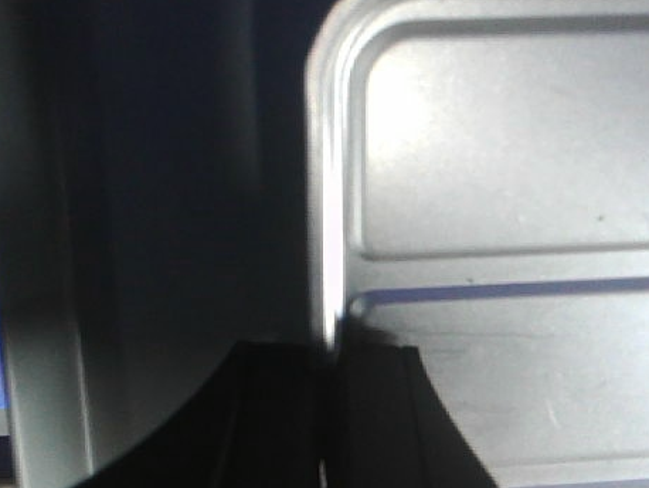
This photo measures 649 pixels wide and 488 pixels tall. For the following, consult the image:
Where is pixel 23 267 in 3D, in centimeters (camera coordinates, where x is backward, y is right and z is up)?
(-12.6, -5.5, -0.4)

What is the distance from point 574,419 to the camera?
0.464 feet

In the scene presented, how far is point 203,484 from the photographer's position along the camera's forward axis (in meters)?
0.07

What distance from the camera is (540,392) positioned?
14.0 centimetres

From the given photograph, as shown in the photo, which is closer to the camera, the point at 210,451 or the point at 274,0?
the point at 210,451

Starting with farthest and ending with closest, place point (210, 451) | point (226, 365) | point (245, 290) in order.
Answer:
1. point (245, 290)
2. point (226, 365)
3. point (210, 451)

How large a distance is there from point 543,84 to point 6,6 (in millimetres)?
91

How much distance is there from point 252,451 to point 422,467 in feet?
0.07

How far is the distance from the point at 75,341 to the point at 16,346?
0.01m

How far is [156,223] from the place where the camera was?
128mm

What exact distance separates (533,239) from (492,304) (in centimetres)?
1.5

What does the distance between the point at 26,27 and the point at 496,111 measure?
8.1 centimetres

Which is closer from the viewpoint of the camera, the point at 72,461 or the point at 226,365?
the point at 226,365

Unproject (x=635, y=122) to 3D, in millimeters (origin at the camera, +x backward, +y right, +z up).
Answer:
(-128, 57, 22)

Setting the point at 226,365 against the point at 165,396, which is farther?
the point at 165,396

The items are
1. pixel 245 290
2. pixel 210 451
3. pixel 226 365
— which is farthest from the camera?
pixel 245 290

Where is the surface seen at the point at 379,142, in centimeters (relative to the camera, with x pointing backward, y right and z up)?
(-12.1, 1.0, 1.8)

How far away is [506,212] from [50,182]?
0.08 m

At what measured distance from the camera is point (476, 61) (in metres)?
0.12

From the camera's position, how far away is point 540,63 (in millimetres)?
120

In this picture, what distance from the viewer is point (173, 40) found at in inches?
4.68

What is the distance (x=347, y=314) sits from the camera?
126mm

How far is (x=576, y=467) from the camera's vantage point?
14.4 centimetres
